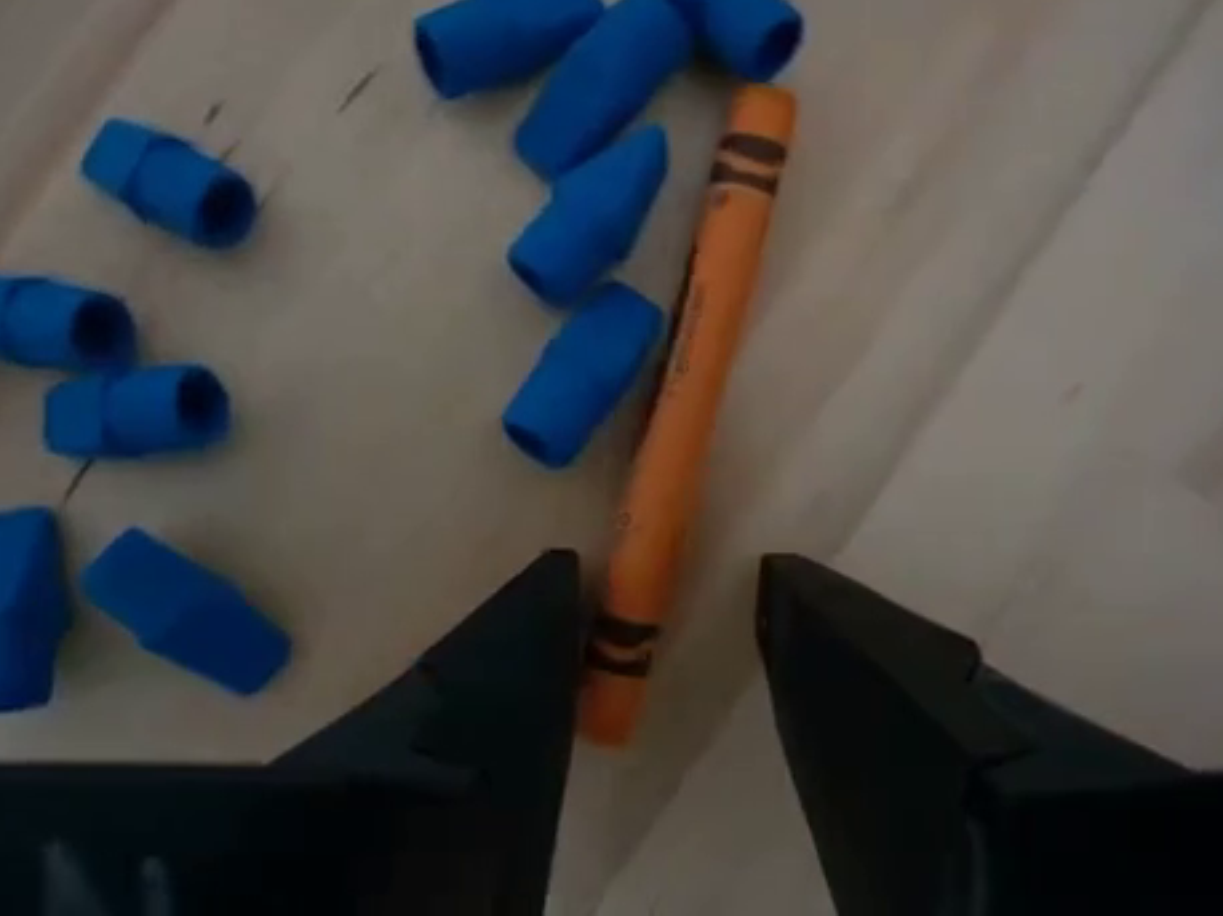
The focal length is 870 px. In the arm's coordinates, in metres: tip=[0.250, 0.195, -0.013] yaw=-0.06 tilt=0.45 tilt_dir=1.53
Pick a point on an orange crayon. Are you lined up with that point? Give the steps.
Orange crayon: at (666, 484)
Going straight down, the gripper lands at: (689, 593)
Error right in the picture ≈ -0.004 m
Error up in the picture ≈ 0.013 m
Picture right, in the arm's axes = (cos(yaw), sin(yaw)) = (cos(-0.06), sin(-0.06)) = (0.998, -0.060)
Picture up, in the arm's axes = (-sin(yaw), cos(yaw)) = (0.060, 0.998)
Move = error right * picture right + error up * picture up = -0.004 * (0.998, -0.060) + 0.013 * (0.060, 0.998) = (-0.003, 0.013) m
New position = tip + move = (0.250, 0.195) + (-0.003, 0.013) = (0.247, 0.208) m
Length of the move = sqrt((-0.003)^2 + 0.013^2) = 0.013 m
Lined up (within 0.02 m)? 0.013 < 0.02, so yes
